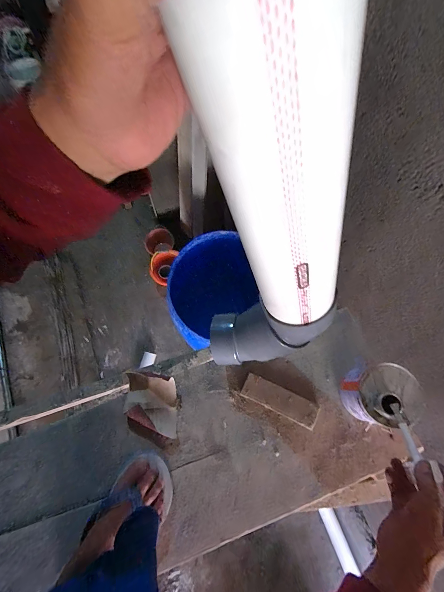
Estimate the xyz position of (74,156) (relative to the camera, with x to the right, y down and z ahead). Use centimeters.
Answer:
(-7.9, -7.4, 14.7)

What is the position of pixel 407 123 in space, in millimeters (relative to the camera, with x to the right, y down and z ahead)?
(420, -390, 626)

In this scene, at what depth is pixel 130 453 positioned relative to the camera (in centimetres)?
49.5

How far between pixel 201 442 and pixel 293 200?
1.589 feet

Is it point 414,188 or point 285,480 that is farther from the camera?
point 414,188

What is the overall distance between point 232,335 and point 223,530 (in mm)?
335

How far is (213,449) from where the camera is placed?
0.503 metres

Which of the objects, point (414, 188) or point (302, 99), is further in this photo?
point (414, 188)

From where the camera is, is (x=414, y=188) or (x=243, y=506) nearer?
(x=243, y=506)

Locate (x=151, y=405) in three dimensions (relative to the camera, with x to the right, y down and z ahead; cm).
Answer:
(-13.6, 21.1, 51.8)

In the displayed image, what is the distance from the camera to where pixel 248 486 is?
0.482 meters

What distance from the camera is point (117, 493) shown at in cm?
46.6

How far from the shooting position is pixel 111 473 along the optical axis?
486mm

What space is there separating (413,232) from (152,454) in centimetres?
79.5

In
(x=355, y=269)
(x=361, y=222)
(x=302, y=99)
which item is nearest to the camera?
(x=302, y=99)

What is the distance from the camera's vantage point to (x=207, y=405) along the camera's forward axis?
20.72 inches

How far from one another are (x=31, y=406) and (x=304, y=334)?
0.748 meters

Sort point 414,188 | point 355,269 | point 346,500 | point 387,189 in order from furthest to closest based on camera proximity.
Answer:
point 355,269 → point 387,189 → point 414,188 → point 346,500

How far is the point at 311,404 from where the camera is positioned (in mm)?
518

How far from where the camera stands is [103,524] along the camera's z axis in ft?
1.355

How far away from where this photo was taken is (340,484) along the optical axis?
477 millimetres

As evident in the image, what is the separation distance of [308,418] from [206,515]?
0.248m

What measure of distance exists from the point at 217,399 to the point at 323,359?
8.85 inches
